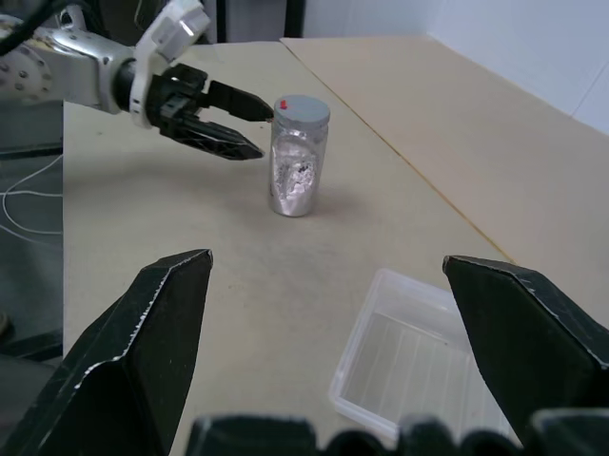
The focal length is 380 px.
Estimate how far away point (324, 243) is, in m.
0.366
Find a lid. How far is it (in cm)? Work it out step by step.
Location: (309, 111)
Edge pixels: (275, 103), (328, 118)
Span in pixels = sqrt((328 - 275)^2 + (118 - 103)^2) = 55 px
True span ≈ 4.7 cm
Distance from the camera = focal length * true span / span in pixels = 380 * 4.7 / 55 = 32.5 cm
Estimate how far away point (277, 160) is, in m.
0.345
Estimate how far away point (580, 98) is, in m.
0.668
